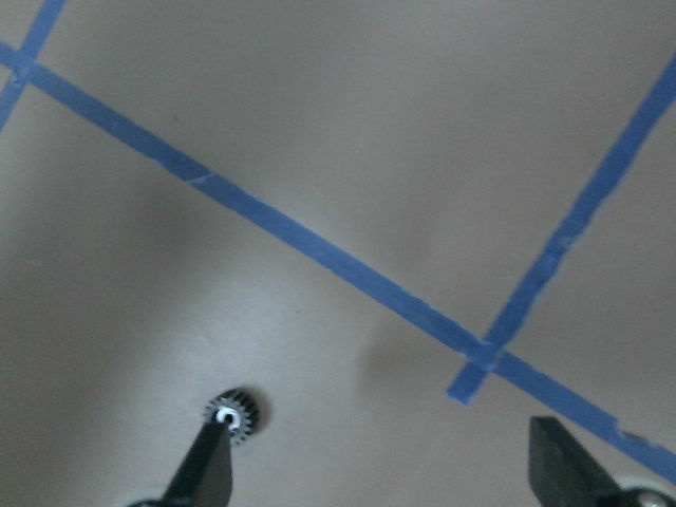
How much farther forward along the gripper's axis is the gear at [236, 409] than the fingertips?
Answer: Roughly 0.042 m.
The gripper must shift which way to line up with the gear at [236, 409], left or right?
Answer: Hmm, left.
